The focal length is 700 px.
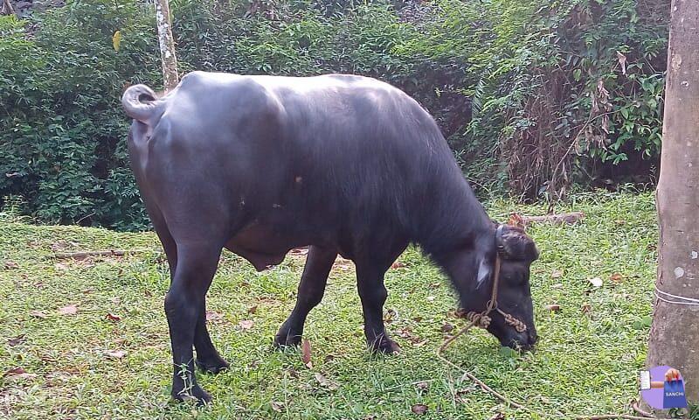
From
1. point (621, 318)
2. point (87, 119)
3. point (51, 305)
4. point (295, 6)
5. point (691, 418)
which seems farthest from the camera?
point (295, 6)

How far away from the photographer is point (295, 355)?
12.7ft

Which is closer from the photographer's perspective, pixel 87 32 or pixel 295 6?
pixel 87 32

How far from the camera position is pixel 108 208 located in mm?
8867

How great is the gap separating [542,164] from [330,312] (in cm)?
410

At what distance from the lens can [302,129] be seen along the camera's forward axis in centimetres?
347

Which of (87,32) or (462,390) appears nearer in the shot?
(462,390)

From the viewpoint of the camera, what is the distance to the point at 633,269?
15.9ft

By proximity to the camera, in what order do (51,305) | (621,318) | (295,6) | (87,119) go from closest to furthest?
(621,318), (51,305), (87,119), (295,6)

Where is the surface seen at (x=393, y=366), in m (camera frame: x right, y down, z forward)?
(0.23, 0.81, 3.66)

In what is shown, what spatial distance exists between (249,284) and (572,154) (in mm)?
3984

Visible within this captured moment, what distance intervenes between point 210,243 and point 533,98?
5.59 m

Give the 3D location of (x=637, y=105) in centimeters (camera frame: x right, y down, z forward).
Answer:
(287, -104, 702)

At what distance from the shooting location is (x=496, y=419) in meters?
2.96

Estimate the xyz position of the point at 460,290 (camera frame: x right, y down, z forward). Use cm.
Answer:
(61, 44, 386)

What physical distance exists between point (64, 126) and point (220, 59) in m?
2.29

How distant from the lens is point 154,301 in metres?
4.99

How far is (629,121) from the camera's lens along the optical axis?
7062 millimetres

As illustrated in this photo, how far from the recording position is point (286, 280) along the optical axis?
5398 mm

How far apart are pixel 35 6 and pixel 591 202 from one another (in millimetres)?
8137

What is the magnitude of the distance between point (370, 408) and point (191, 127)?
1493mm

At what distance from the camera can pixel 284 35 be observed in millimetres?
9992
